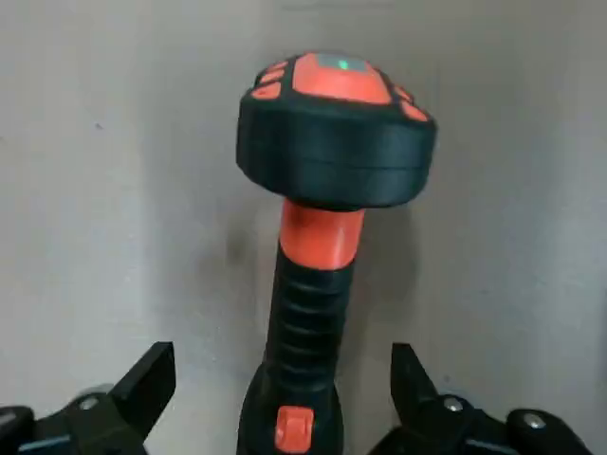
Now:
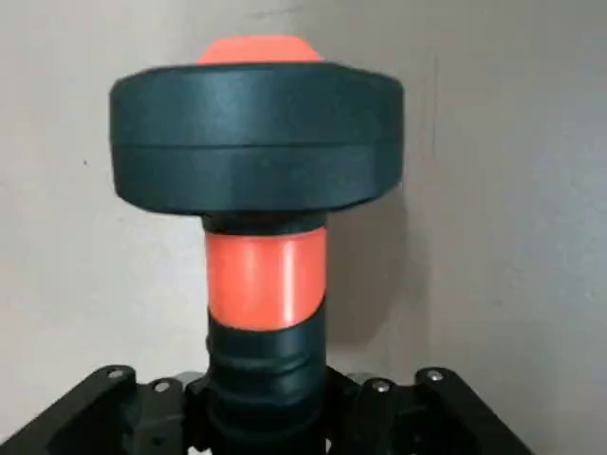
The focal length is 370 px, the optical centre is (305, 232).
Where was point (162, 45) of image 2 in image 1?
[197, 26]
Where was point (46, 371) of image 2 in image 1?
[15, 353]
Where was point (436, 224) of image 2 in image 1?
[433, 213]
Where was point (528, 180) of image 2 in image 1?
[512, 179]
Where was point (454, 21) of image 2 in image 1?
[455, 37]
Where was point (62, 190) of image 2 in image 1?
[72, 153]
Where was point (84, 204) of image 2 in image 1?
[94, 169]
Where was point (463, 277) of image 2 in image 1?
[455, 265]
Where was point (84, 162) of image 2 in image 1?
[97, 126]
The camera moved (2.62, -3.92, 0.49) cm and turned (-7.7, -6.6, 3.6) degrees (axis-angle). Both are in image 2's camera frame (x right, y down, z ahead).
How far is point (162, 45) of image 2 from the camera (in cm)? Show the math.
Same point in image 1: (197, 26)
Lens distortion: small
Without the rotation = (197, 26) rotated by (7.7, 6.6, -3.6) degrees = (220, -31)
Disparity in y = -31 - 45 = -76 px
Pixels from centre = -31 - 232 = -263 px
Depth = (focal length × move down - pixels from centre × move ahead) / disparity = (370 × (-3.92) - (-263) × 0.49) / (-76) = (-1450.4 - (-128.87)) / (-76) = -1321.53 / (-76) = 17.4 cm
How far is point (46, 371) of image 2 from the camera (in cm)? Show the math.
Same point in image 1: (15, 353)
Lens distortion: small
Without the rotation = (15, 353) rotated by (7.7, 6.6, -3.6) degrees = (92, 308)
Disparity in y = 308 - 371 = -63 px
Pixels from centre = 308 - 232 = 76 px
Depth = (focal length × move down - pixels from centre × move ahead) / disparity = (370 × (-3.92) - 76 × 0.49) / (-63) = (-1450.4 - 37.24) / (-63) = -1487.64 / (-63) = 23.6 cm
